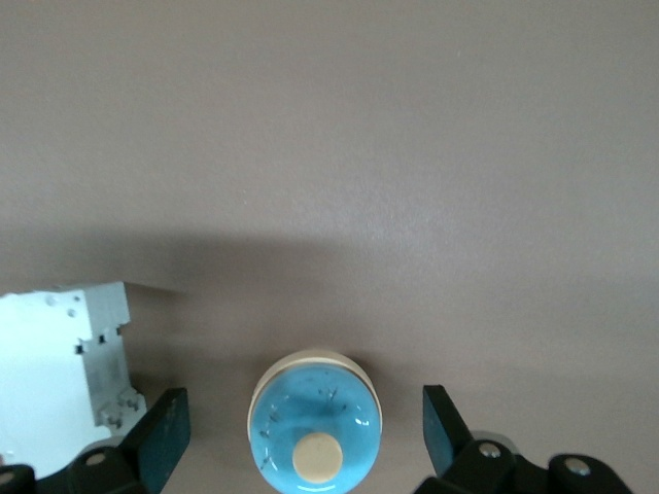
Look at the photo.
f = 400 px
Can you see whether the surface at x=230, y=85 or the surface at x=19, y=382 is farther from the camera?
The surface at x=230, y=85.
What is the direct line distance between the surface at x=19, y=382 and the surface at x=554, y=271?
9.7 in.
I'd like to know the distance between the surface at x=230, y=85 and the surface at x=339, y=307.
4.7 in.
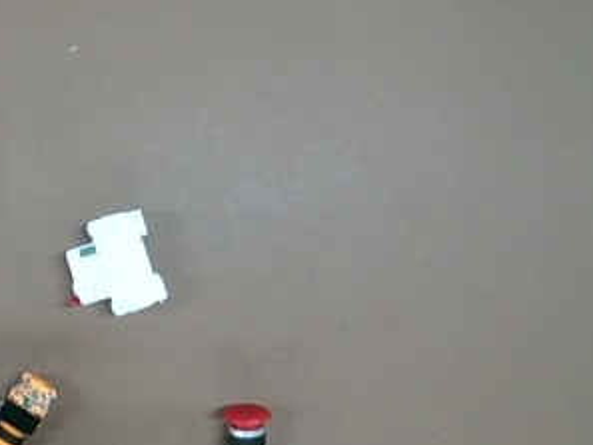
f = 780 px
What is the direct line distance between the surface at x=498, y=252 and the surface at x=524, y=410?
5.3 in.
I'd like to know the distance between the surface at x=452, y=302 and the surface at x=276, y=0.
11.6 in.
